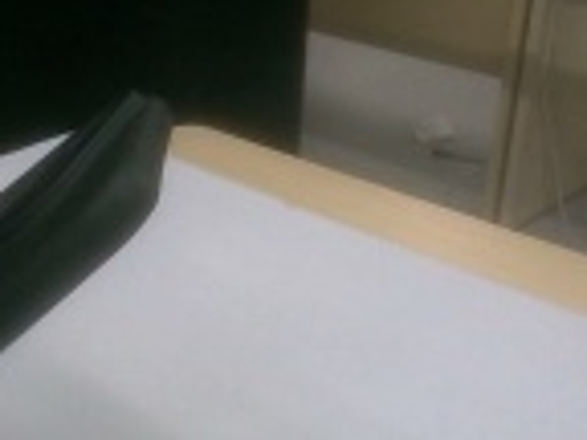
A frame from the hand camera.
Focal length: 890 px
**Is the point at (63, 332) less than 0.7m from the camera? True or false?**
True.

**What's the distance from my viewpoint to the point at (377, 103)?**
2.47m.

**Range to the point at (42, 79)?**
1.50m.

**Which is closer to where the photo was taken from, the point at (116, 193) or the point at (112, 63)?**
The point at (116, 193).

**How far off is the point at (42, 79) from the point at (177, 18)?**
0.27m.

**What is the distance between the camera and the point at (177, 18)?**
1.60m.

